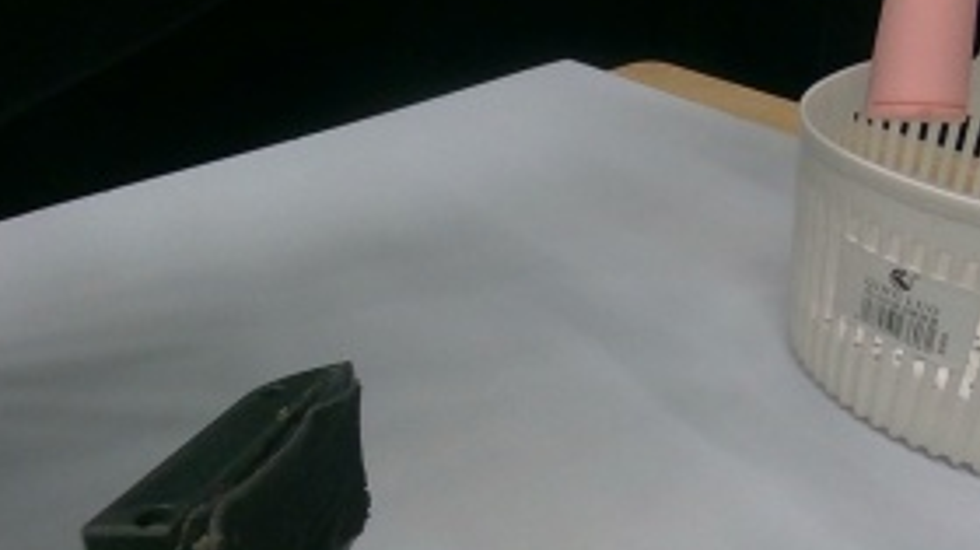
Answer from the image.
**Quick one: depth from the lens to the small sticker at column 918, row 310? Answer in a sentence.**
Seen from the camera, the small sticker at column 918, row 310 lies at a depth of 0.237 m.

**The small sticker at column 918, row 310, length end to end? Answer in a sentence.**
From one end to the other, the small sticker at column 918, row 310 is roughly 0.046 m.

